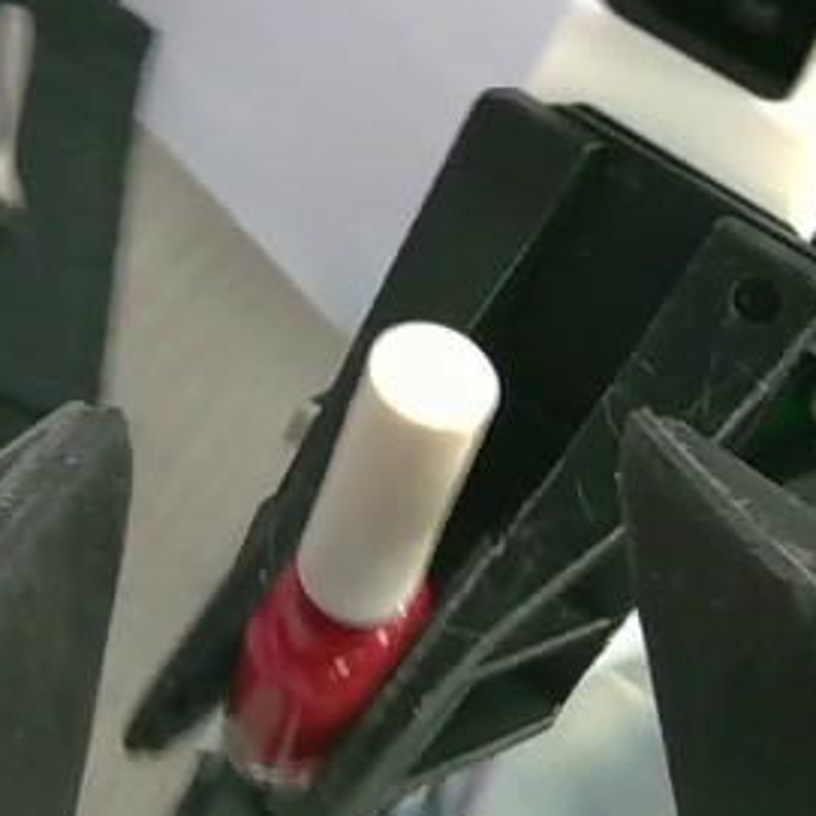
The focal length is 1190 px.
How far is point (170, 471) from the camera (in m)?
0.628
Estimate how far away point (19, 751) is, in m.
0.104
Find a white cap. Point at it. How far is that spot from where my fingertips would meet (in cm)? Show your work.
Where the fingertips would meet: pixel (373, 431), depth ≈ 14.9 cm
White cap: pixel (420, 414), depth ≈ 13.4 cm
Ahead = object depth - fingertip depth = 13.4 - 14.9 = -1.5 cm
Right of the fingertips ≈ 0.6 cm
Down from the fingertips ≈ -0.4 cm
Distance = √(ahead² + right² + down²) = √((-1.5)² + 0.6² + (-0.4)²) = 1.7 cm
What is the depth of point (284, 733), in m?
0.170
